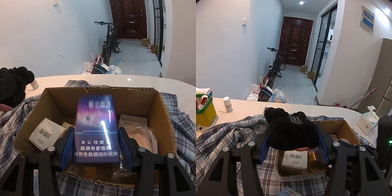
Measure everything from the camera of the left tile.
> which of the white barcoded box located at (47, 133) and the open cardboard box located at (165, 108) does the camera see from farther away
The white barcoded box.
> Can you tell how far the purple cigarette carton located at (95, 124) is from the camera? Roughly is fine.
About 4 inches.
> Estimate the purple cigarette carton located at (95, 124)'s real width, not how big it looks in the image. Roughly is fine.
About 2 inches.
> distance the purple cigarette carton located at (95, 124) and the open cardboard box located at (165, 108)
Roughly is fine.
About 4 inches.
